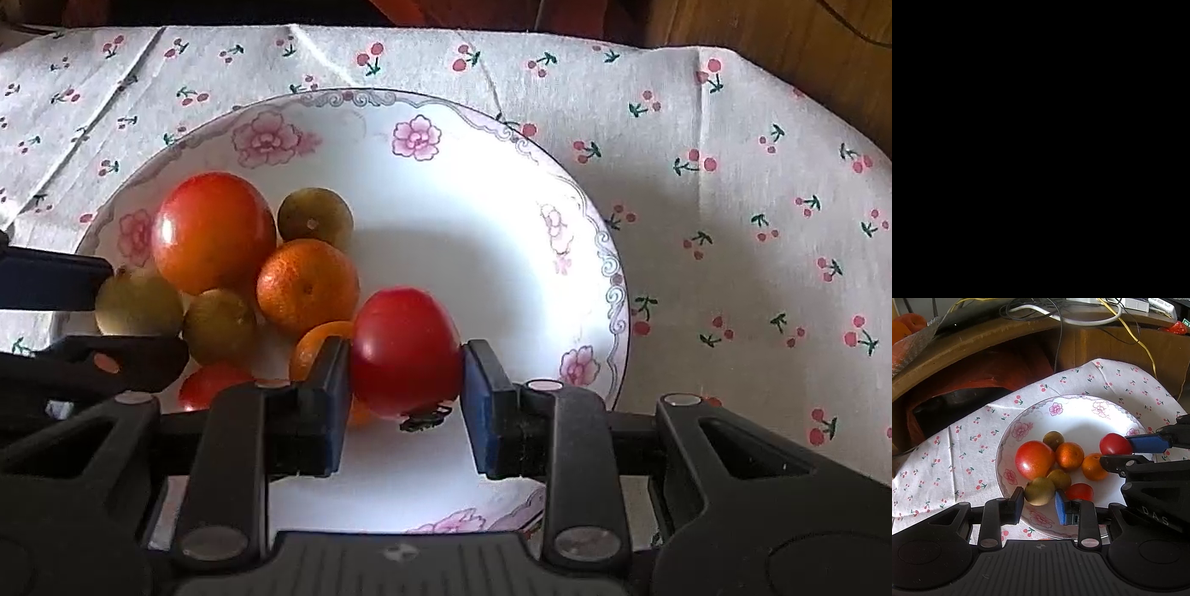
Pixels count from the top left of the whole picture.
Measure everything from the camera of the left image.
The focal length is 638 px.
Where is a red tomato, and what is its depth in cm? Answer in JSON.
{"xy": [406, 353], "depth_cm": 13.6}
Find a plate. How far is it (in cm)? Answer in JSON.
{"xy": [600, 246], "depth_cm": 19.4}
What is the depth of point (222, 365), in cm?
18.3
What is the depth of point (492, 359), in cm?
12.4
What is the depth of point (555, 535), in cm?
6.0
